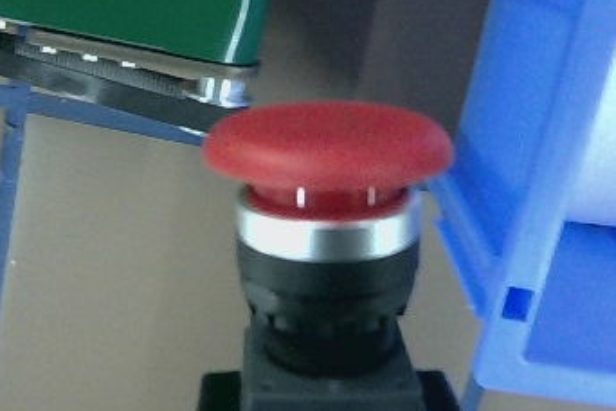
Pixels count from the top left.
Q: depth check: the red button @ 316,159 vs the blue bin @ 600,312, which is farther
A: the blue bin
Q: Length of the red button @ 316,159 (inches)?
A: 1.6 in
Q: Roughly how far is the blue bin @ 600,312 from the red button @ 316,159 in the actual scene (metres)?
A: 0.201 m
